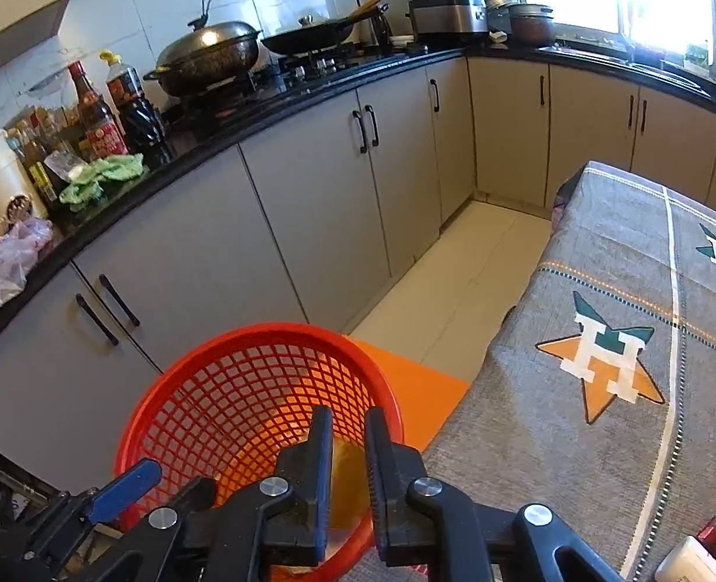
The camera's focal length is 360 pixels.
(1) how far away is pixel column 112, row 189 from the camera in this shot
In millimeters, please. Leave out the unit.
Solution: 530
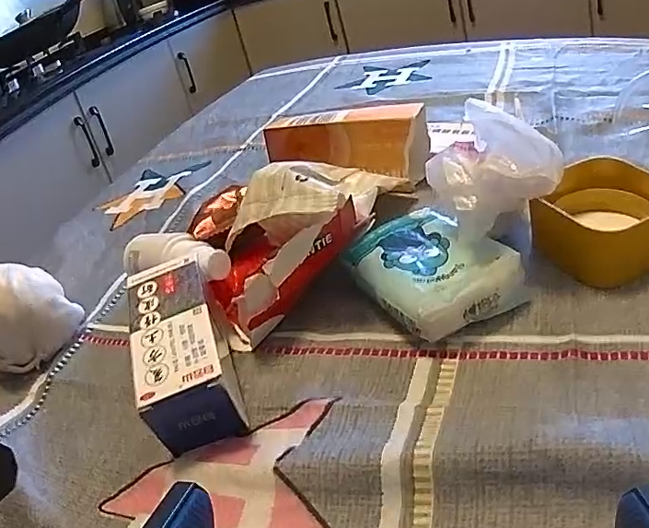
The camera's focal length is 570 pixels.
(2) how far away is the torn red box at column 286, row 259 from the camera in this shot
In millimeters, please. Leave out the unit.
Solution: 245
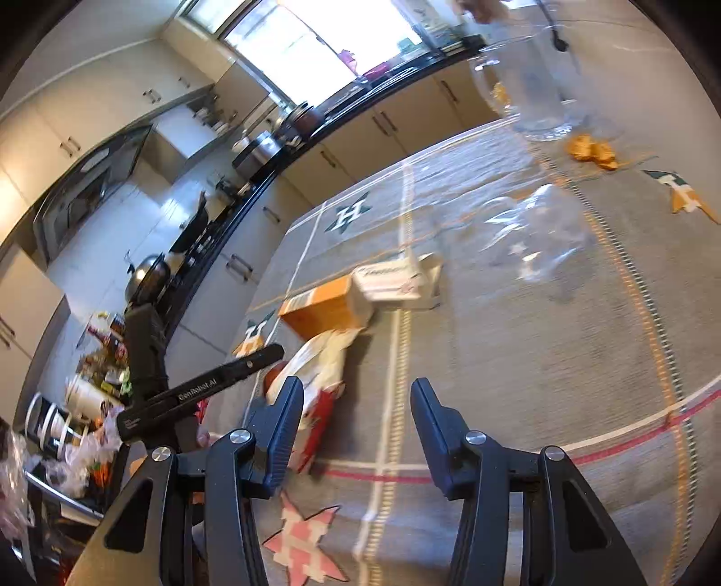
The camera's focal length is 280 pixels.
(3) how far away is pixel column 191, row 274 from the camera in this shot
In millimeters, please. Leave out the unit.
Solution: 1066
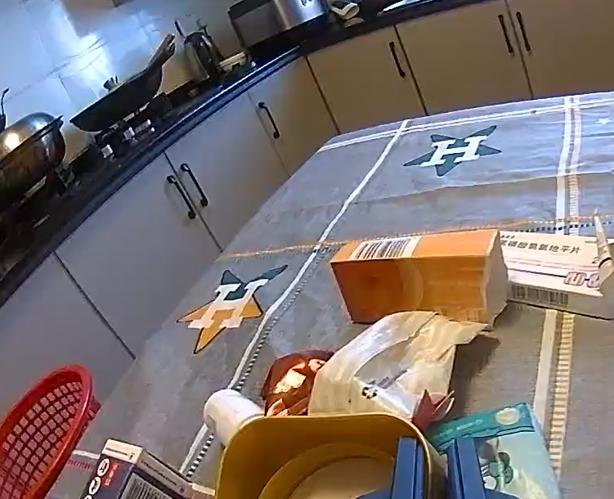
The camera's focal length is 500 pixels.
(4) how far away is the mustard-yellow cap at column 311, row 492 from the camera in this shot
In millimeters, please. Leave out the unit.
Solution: 130
